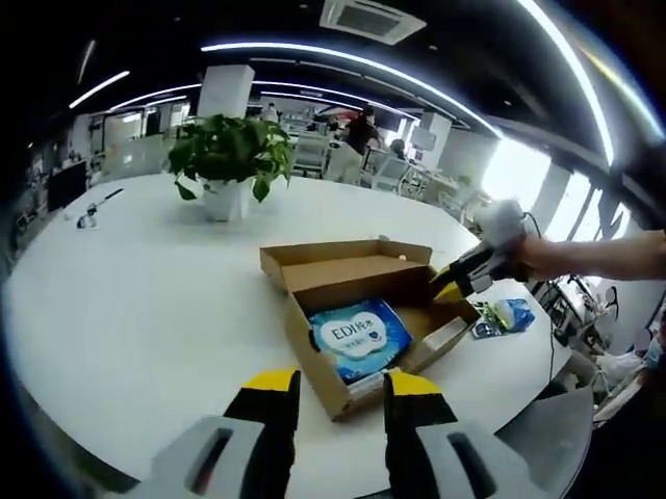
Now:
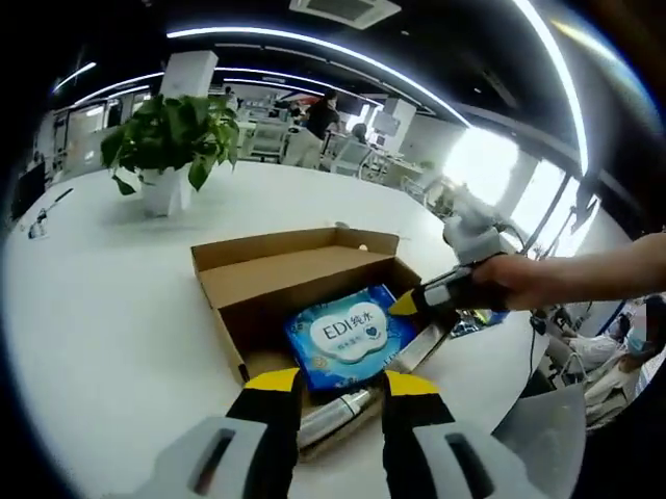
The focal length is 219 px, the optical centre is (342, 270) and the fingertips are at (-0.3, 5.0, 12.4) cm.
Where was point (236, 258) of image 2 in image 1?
[297, 260]
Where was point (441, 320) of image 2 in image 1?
[465, 318]
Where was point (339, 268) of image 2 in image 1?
[383, 271]
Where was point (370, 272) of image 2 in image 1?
[407, 278]
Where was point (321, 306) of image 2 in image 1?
[366, 302]
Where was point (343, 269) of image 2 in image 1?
[386, 272]
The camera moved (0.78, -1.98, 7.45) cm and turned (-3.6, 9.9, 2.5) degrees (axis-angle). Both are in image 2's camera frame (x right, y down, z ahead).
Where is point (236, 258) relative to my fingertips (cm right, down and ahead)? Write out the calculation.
Same point in image 1: (297, 260)
Lens distortion: too large to triangulate
Estimated depth ~ 32.2 cm
Right of the camera ~ -17.0 cm
Down from the camera ~ -2.0 cm
From the fingertips = (right, down, depth) - fingertips = (-17.0, -2.0, 32.2) - (-0.3, 5.0, 12.4) = (-16.7, -7.0, 19.8) cm
Between the fingers? no
